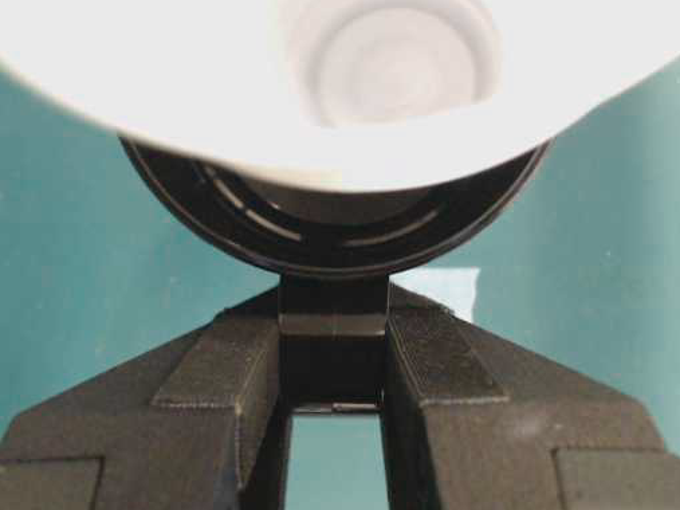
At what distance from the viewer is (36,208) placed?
0.812 feet

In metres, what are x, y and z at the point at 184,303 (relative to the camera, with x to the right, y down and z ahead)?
(-0.044, 0.014, 0.242)

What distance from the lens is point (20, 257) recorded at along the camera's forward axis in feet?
0.810

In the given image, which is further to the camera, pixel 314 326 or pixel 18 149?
pixel 18 149

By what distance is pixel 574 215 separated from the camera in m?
0.235

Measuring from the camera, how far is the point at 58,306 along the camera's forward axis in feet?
0.804

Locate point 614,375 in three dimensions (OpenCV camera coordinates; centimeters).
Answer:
(7.5, 3.3, 23.2)

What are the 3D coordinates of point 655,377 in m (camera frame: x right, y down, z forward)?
(0.086, 0.033, 0.231)

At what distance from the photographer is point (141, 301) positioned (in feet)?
0.798

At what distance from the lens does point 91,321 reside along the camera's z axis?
9.61 inches

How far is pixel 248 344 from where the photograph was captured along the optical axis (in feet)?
0.369

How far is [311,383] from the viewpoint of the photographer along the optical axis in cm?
13.2

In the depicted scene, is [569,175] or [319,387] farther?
[569,175]

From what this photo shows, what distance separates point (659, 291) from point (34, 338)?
0.176m

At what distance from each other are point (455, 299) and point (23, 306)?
0.405ft

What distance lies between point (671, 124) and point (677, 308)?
0.167ft

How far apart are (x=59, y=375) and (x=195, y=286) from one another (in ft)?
0.152

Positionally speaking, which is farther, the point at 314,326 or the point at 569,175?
the point at 569,175

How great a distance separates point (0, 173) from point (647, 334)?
18.9cm

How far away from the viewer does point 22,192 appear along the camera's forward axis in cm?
24.8

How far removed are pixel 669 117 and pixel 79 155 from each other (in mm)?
167
